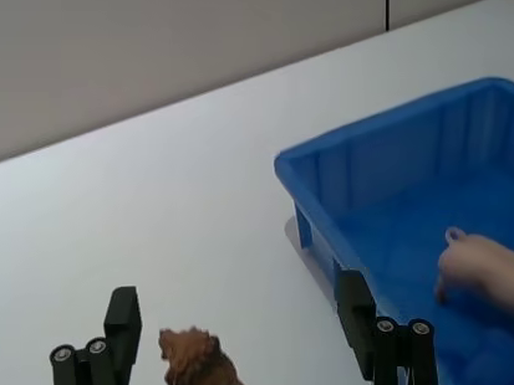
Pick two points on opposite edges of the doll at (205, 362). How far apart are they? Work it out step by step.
Actual size ≈ 2.9 cm
Endpoints: (166, 371), (228, 357)
Apparent size = √((228 - 166)² + (371 - 357)²) = 64 px
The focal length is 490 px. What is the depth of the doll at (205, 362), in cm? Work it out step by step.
Distance = focal length · actual size / apparent size = 490 · 2.9 / 64 = 22.2 cm
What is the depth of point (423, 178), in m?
0.36
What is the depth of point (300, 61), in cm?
54.5
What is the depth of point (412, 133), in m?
0.33
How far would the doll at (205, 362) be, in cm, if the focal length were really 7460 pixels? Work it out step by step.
Distance = focal length · actual size / apparent size = 7460 · 2.9 / 64 = 338.0 cm
